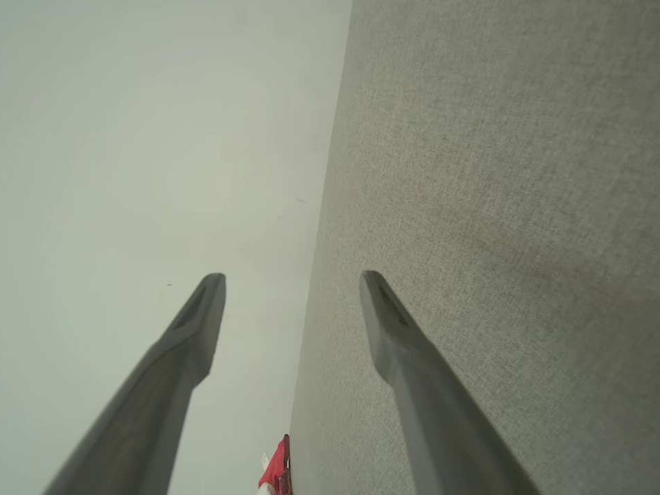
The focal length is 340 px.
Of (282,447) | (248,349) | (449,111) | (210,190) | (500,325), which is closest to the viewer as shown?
(500,325)

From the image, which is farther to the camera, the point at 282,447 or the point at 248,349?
the point at 248,349

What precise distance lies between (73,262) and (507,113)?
71.6 centimetres

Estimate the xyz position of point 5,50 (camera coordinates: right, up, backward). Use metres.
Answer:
(-0.457, 0.280, -0.442)

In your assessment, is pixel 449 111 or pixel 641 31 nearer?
pixel 641 31

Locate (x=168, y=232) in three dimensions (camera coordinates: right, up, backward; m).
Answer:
(-0.298, 0.029, -0.606)

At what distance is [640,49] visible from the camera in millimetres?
105

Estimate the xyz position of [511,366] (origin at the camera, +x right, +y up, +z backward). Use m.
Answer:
(0.077, -0.050, -0.143)

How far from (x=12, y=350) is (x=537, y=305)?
953 millimetres

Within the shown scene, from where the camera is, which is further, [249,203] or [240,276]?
[240,276]

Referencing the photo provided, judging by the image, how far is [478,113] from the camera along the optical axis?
6.47 inches

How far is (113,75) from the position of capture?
48.5 cm

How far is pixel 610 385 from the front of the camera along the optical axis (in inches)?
4.31

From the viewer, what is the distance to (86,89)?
1.591 feet

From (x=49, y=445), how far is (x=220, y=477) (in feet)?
1.625

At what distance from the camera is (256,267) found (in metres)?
0.677

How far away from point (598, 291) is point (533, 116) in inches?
2.76

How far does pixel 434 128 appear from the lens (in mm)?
195

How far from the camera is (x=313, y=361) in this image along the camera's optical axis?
431mm

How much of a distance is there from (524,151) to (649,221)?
0.052 metres

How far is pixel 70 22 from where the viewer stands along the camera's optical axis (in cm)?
44.7

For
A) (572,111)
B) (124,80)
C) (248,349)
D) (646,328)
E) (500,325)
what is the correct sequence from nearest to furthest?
(646,328) < (572,111) < (500,325) < (124,80) < (248,349)

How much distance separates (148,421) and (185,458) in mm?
1106
